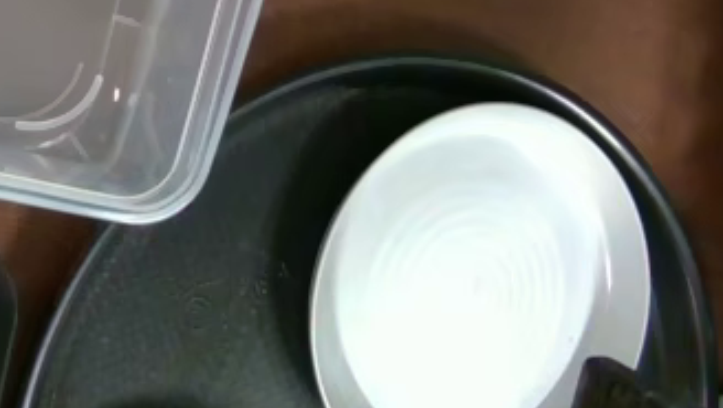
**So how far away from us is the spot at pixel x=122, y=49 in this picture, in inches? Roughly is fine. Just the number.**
11

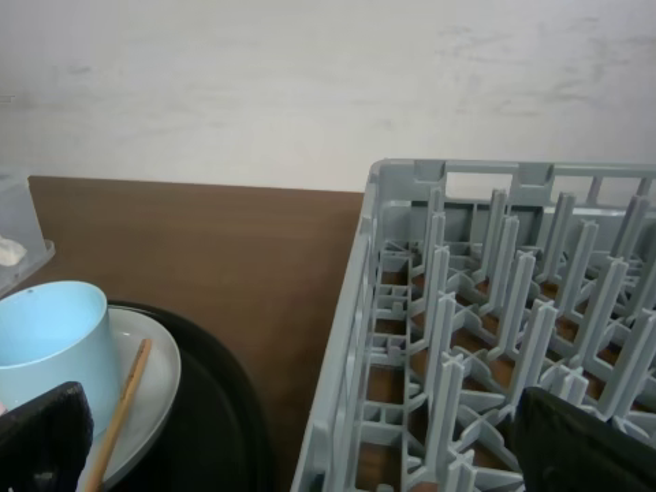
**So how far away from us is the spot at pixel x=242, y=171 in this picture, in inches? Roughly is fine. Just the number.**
26

